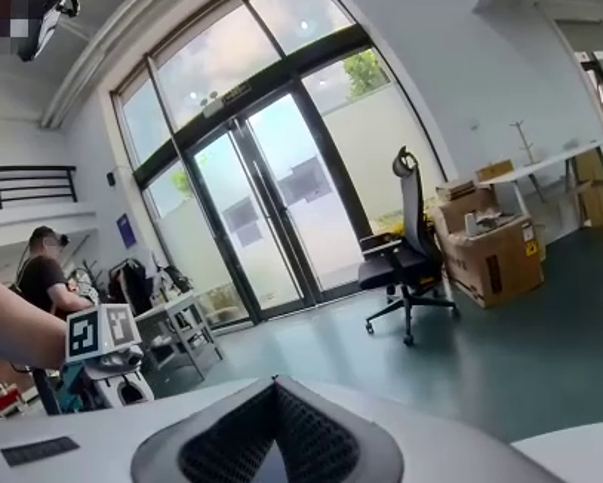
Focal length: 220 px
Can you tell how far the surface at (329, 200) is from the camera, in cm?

242.5 cm

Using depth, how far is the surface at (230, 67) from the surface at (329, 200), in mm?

2165 mm

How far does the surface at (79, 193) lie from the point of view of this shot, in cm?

289.8 cm

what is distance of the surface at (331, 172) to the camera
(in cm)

234.5 cm

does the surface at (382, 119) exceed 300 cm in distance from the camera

no

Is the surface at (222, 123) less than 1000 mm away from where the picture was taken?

no

